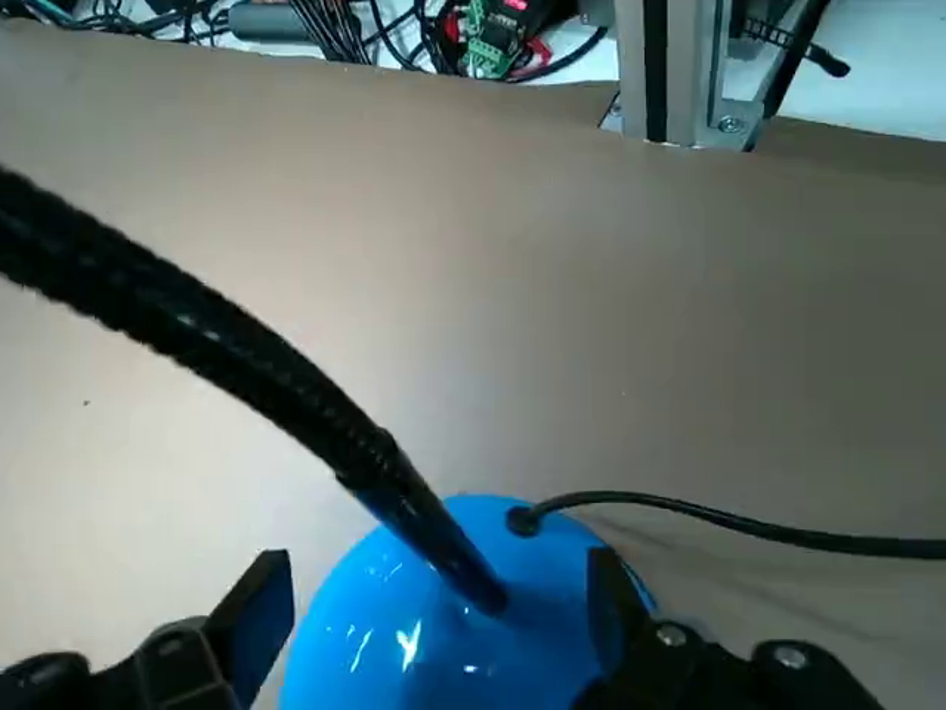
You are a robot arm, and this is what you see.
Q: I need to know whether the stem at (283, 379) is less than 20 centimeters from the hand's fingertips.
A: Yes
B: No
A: A: Yes
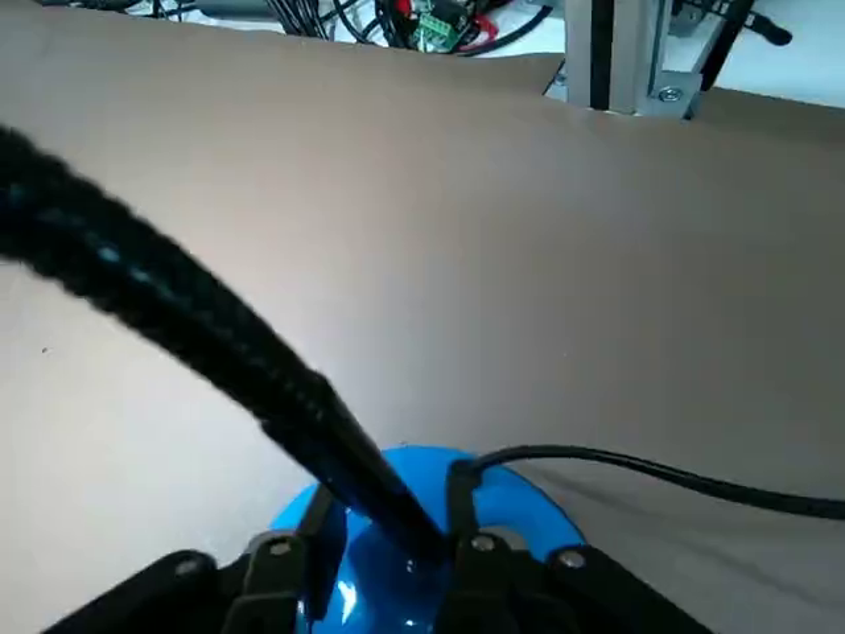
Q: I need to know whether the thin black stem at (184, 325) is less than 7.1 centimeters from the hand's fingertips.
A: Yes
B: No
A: B: No
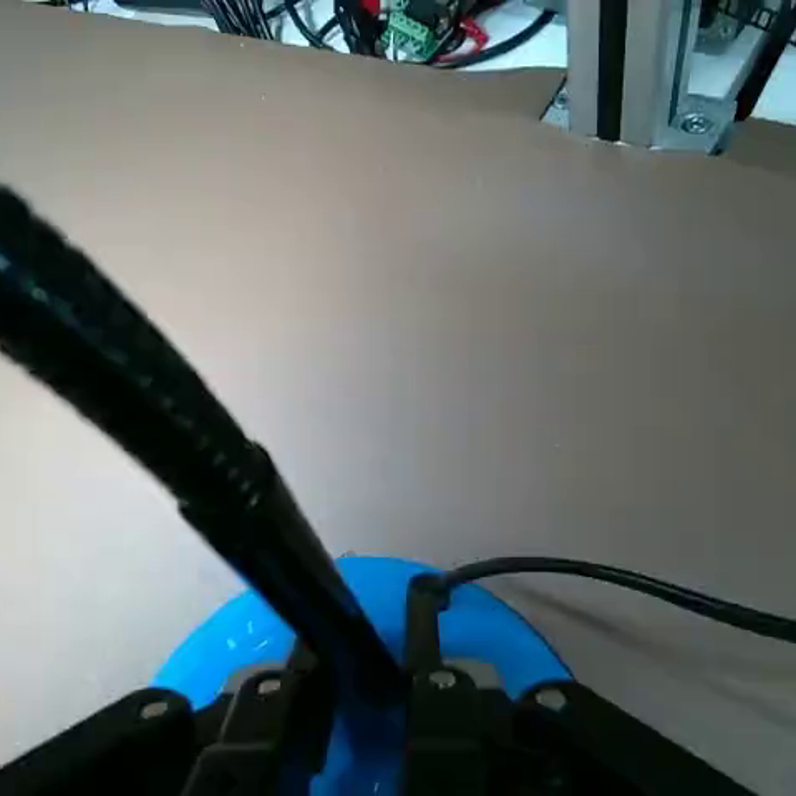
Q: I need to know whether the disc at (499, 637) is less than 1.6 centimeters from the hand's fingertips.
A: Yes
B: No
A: B: No
